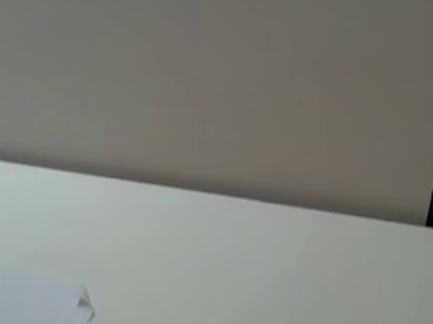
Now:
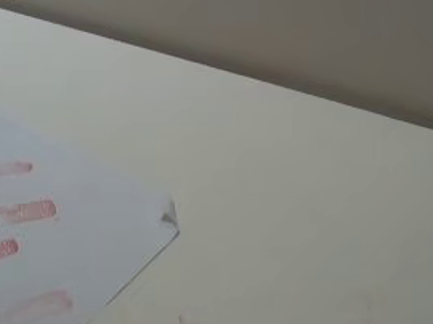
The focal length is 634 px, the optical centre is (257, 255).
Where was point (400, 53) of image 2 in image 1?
[260, 148]
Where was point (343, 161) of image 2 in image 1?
[227, 238]
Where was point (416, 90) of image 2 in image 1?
[278, 175]
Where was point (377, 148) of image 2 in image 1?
[253, 224]
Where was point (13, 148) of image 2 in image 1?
out of view
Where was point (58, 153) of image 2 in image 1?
out of view
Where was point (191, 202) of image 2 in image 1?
[102, 288]
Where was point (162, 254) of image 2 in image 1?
out of view
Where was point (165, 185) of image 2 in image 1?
[78, 277]
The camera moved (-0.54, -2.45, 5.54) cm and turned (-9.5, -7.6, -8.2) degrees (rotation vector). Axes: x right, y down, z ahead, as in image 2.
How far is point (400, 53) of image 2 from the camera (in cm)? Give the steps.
In image 1: (260, 148)
Lens distortion: small
Corrected for the turn = (260, 148) rotated by (9.5, 7.6, 8.2) degrees = (371, 42)
Parallax in x = 371 - 400 = -29 px
Pixels from centre = 371 - 257 = 114 px
Depth = (focal length · move right - pixels from centre · move ahead) / parallax = (634 · (-0.54) - 114 · 5.54) / (-29) = (-342.36 - 631.56) / (-29) = -973.92 / (-29) = 33.6 cm
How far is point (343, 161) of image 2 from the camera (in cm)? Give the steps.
In image 1: (227, 238)
Lens distortion: small
Corrected for the turn = (227, 238) rotated by (9.5, 7.6, 8.2) degrees = (322, 133)
Parallax in y = 133 - 161 = -28 px
Pixels from centre = 133 - 255 = -122 px
Depth = (focal length · move down - pixels from centre · move ahead) / parallax = (634 · (-2.45) - (-122) · 5.54) / (-28) = (-1553.3 - (-675.88)) / (-28) = -877.42 / (-28) = 31.3 cm
